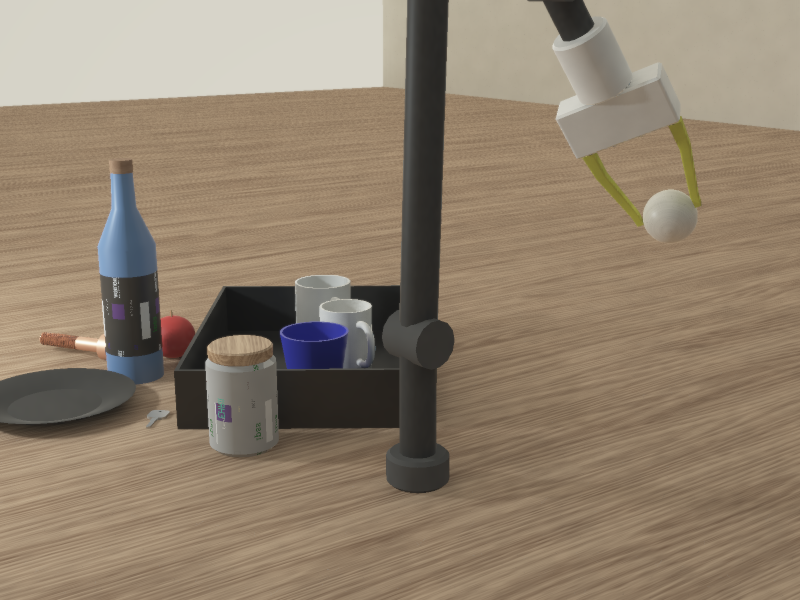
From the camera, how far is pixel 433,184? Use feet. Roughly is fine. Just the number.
3
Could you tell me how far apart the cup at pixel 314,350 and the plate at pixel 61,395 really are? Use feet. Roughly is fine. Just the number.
1
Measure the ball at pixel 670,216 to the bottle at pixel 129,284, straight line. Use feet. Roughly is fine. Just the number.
2
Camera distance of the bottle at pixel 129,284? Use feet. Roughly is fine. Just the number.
5
